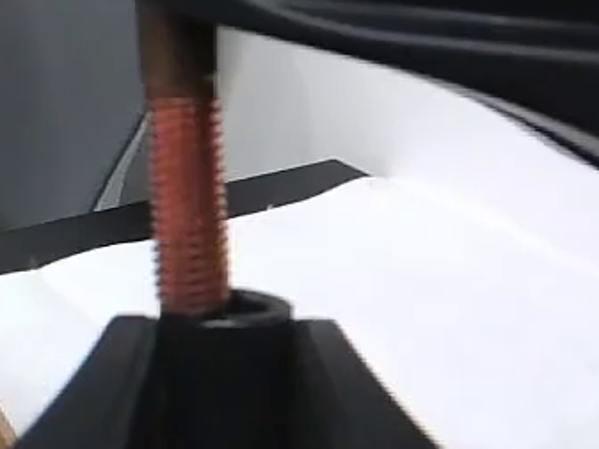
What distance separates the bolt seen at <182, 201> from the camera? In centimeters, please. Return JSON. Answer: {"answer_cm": 10.1}
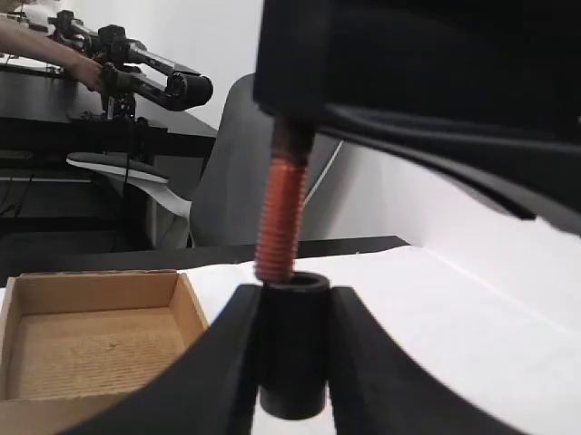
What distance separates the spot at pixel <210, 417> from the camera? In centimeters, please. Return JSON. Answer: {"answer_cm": 6.1}
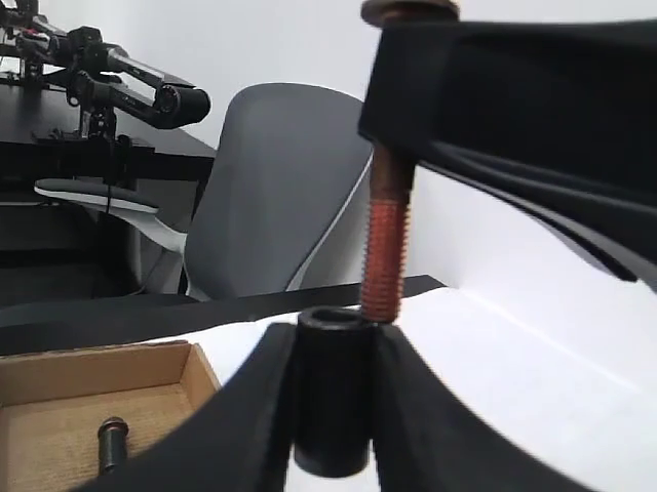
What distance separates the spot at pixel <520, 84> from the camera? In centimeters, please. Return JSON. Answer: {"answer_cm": 8.6}
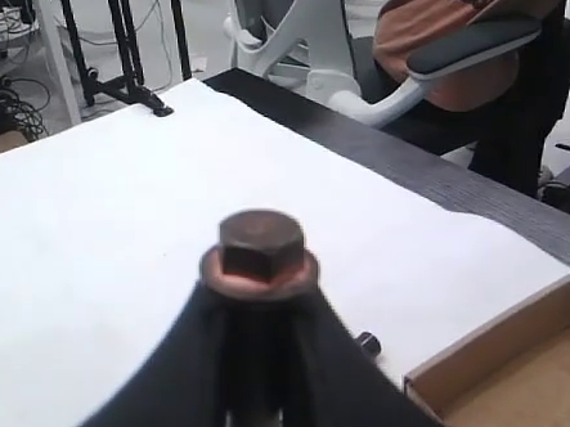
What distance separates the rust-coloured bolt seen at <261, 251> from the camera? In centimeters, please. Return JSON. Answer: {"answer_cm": 10.2}
